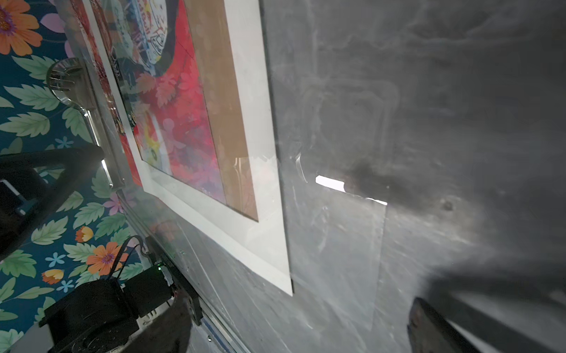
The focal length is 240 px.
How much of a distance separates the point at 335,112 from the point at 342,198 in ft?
0.12

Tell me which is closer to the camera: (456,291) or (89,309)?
(456,291)

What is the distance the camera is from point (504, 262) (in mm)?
69

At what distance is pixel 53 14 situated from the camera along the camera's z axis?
1.597 feet

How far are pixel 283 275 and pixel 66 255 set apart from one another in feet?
2.27

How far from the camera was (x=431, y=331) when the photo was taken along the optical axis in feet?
0.24

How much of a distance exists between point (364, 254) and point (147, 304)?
0.41 meters

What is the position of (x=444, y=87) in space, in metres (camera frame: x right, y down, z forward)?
(0.048, -0.025, 0.067)

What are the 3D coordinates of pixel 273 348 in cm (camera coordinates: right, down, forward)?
(-0.8, 15.5, 22.7)

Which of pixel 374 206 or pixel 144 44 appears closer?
pixel 374 206

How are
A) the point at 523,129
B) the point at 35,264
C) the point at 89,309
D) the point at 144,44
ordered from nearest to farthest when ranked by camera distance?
1. the point at 523,129
2. the point at 144,44
3. the point at 89,309
4. the point at 35,264

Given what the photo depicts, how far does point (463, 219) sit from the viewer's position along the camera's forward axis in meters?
0.07

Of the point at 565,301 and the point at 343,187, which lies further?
the point at 343,187

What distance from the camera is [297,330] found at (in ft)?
0.59

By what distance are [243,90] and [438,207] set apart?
0.351 ft

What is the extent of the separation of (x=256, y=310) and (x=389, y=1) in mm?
239

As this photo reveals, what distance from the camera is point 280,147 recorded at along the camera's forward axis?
5.03 inches

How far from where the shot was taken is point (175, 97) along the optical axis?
0.20m

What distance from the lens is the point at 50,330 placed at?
32.8 cm

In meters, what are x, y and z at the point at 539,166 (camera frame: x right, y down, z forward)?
(0.067, -0.002, 0.057)

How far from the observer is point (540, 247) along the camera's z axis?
0.06m

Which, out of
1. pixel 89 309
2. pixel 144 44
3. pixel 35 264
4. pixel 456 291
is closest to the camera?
pixel 456 291

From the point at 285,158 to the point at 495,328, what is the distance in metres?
0.10
